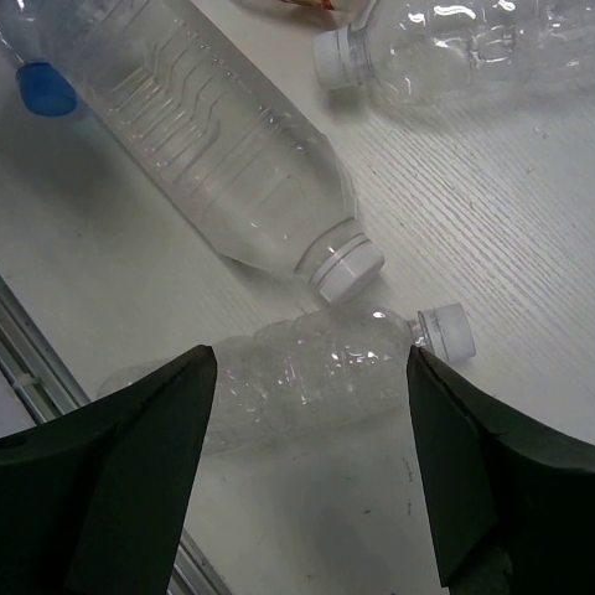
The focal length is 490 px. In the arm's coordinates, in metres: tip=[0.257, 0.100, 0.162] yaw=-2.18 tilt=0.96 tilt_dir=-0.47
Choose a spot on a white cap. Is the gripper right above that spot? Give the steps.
White cap: at (353, 265)
Spot straight below the gripper: (367, 346)
Error right in the image ≈ -0.001 m
Error up in the image ≈ 0.041 m
Image right, in the arm's axes = (cos(yaw), sin(yaw)) = (cos(-2.18), sin(-2.18)) = (-0.572, -0.820)
Image up, in the arm's axes = (-sin(yaw), cos(yaw)) = (0.820, -0.572)
Move = error right × image right + error up × image up = -0.001 × (-0.572, -0.820) + 0.041 × (0.820, -0.572) = (0.034, -0.023) m
New position = tip + move = (0.257, 0.100) + (0.034, -0.023) = (0.291, 0.077) m
Length of the move = √(0.034² + (-0.023)²) = 0.041 m
Lined up (within 0.02 m)? 0.041 ≥ 0.02, so no
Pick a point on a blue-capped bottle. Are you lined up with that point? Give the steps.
Blue-capped bottle: at (48, 96)
Spot straight below the gripper: (367, 346)
Error right in the image ≈ -0.204 m
Error up in the image ≈ 0.159 m
Image right, in the arm's axes = (cos(yaw), sin(yaw)) = (cos(-2.18), sin(-2.18)) = (-0.572, -0.820)
Image up, in the arm's axes = (-sin(yaw), cos(yaw)) = (0.820, -0.572)
Move = error right × image right + error up × image up = -0.204 × (-0.572, -0.820) + 0.159 × (0.820, -0.572) = (0.247, 0.076) m
New position = tip + move = (0.257, 0.100) + (0.247, 0.076) = (0.504, 0.176) m
Length of the move = √(0.247² + 0.076²) = 0.258 m
Lined up (within 0.02 m)? 0.258 ≥ 0.02, so no
